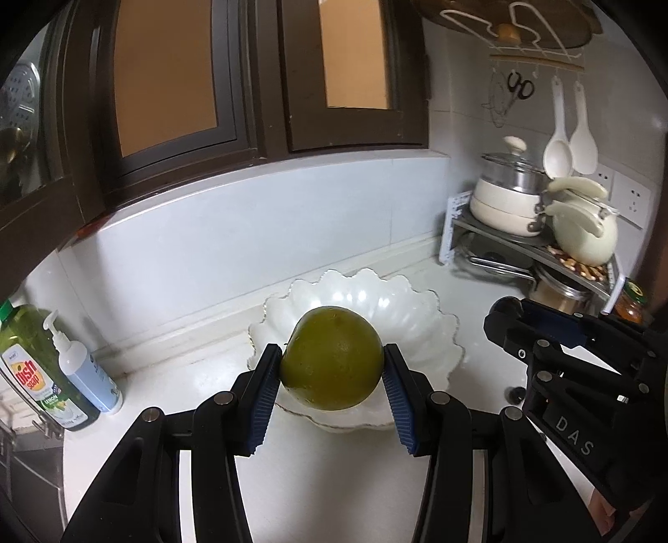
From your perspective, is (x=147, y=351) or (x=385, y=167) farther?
(x=385, y=167)

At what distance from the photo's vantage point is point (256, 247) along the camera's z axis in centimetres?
38.9

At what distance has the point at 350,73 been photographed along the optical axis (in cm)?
37.8

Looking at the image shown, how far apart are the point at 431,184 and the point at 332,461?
546 mm

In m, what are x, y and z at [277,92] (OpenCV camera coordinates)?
(-0.089, -0.315, 0.332)

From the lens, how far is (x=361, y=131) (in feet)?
1.446

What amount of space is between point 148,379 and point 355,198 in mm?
484

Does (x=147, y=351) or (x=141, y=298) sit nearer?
(x=141, y=298)

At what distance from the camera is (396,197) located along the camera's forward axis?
47.9 cm

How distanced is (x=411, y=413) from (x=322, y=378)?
0.119 feet

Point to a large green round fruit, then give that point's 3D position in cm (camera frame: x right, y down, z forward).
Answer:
(332, 357), at (0.1, 2.7, 9.2)

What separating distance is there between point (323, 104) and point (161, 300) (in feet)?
1.416

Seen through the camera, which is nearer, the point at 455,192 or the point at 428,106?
the point at 428,106

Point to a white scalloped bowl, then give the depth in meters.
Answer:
(418,301), 0.390 meters

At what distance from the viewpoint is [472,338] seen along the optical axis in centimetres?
38.0

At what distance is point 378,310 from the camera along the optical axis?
426 millimetres

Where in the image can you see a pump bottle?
(84, 372)

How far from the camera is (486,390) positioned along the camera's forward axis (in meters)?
0.295

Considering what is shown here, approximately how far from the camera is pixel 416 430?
0.061 meters

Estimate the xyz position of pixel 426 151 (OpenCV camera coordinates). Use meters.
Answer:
(0.225, -0.310, 0.516)
